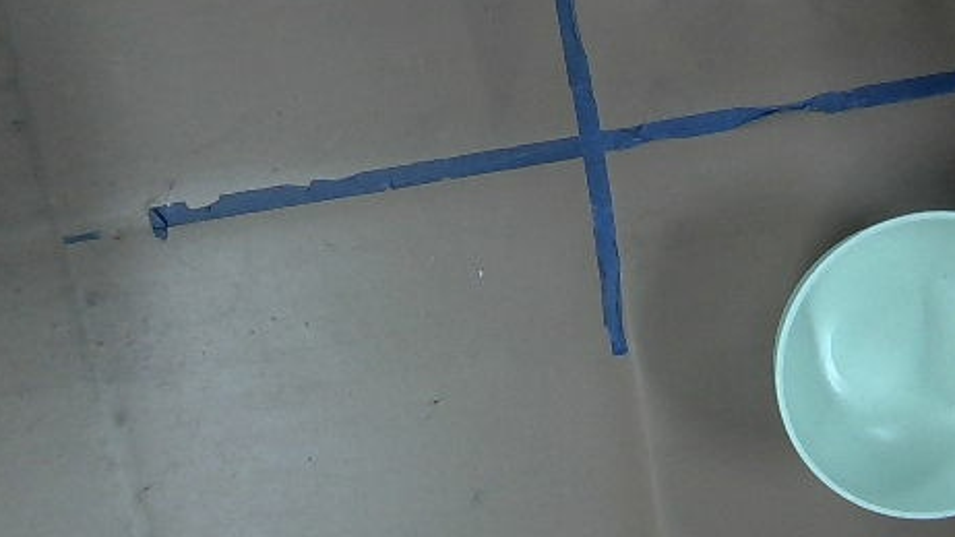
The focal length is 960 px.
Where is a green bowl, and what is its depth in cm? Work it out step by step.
Pixel: (933, 335)
Edges: (931, 213), (931, 517)
Size in the image = 517 - 213 = 304 px
Actual size ≈ 13.5 cm
Distance = focal length · actual size / size in the image = 960 · 13.5 / 304 = 42.6 cm
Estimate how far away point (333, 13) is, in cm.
43.3
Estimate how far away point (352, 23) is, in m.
0.434
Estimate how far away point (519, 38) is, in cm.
43.7
